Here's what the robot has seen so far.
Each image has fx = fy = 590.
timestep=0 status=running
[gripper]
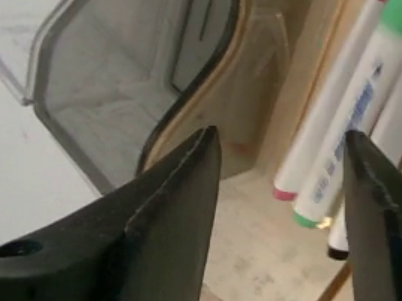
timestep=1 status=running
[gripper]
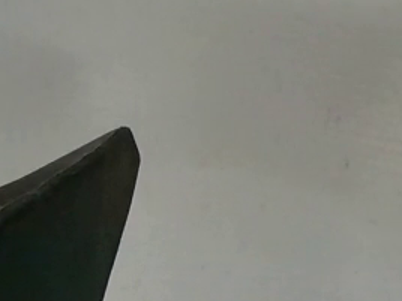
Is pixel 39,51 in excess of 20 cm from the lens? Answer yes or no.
Yes.

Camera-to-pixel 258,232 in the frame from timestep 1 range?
Approximately 30.5 cm.

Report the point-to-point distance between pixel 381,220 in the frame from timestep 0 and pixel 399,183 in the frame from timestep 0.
Approximately 1.8 cm.

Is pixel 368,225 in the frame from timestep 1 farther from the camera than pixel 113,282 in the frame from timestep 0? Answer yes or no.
Yes.

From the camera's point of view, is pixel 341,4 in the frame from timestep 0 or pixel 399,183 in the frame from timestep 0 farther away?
Pixel 341,4 in the frame from timestep 0.

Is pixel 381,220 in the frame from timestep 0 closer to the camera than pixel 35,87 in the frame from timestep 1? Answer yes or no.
Yes.

